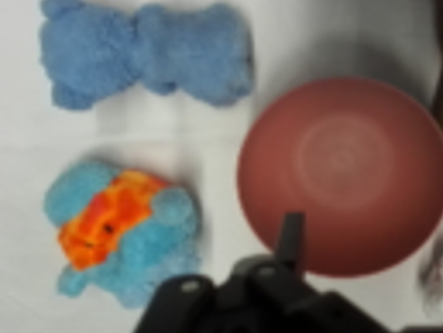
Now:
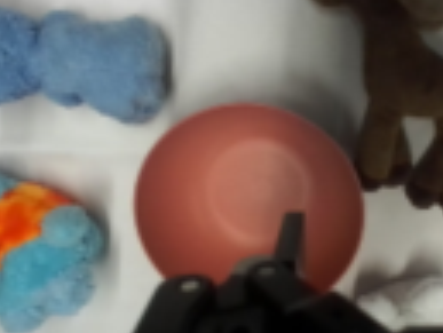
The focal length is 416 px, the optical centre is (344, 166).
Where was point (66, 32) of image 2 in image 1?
[163, 24]
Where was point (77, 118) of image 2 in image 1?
[168, 106]
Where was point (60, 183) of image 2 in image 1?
[154, 169]
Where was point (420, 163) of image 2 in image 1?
out of view
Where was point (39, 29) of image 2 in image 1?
[136, 23]
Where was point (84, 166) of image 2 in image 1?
[176, 151]
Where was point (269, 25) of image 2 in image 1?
[344, 1]
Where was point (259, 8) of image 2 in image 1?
out of view
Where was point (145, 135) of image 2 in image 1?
[232, 117]
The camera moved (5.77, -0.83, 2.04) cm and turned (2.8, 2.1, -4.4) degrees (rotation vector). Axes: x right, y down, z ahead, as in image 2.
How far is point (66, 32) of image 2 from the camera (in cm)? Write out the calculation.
Same point in image 1: (163, 24)
Lens distortion: small
Corrected for the turn = (163, 24) rotated by (-2.8, -2.1, 4.4) degrees = (158, 30)
Disparity in x = 158 - 66 = 92 px
Pixels from centre = 158 - 344 = -186 px
Depth = (focal length * move right - pixels from centre * move ahead) / disparity = (416 * 5.77 - (-186) * 2.04) / 92 = (2400.32 - (-379.44)) / 92 = 2779.76 / 92 = 30.2 cm
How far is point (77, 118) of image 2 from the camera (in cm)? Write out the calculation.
Same point in image 1: (168, 106)
Lens distortion: small
Corrected for the turn = (168, 106) rotated by (-2.8, -2.1, 4.4) degrees = (155, 112)
Disparity in x = 155 - 77 = 78 px
Pixels from centre = 155 - 344 = -189 px
Depth = (focal length * move right - pixels from centre * move ahead) / disparity = (416 * 5.77 - (-189) * 2.04) / 78 = (2400.32 - (-385.56)) / 78 = 2785.88 / 78 = 35.7 cm
